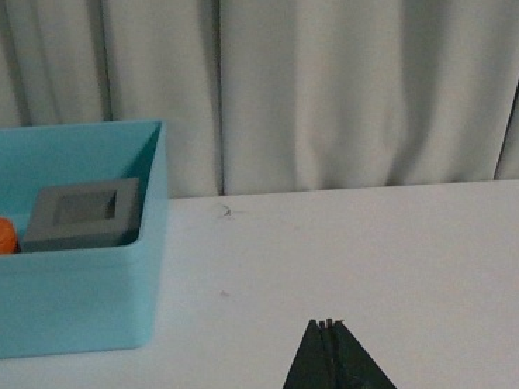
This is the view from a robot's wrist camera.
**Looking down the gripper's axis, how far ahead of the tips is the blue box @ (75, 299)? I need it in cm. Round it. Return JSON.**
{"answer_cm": 24}

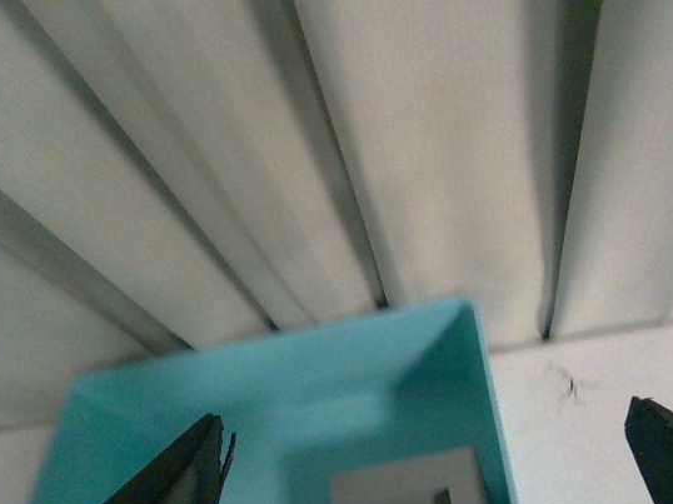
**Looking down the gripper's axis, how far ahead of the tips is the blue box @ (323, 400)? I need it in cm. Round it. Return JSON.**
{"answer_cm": 25}

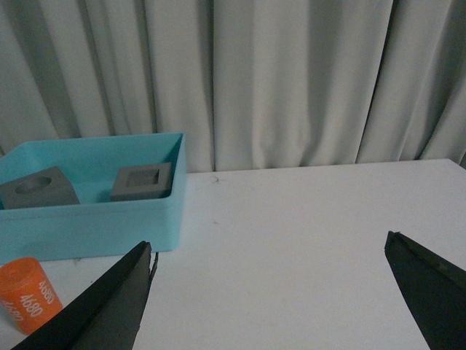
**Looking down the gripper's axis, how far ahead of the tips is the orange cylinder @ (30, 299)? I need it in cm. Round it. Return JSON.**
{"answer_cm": 13}

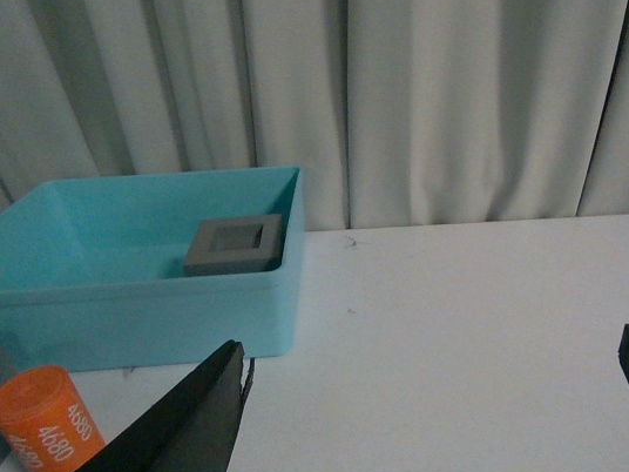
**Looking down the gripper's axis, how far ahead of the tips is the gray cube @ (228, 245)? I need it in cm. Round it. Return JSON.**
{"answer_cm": 33}

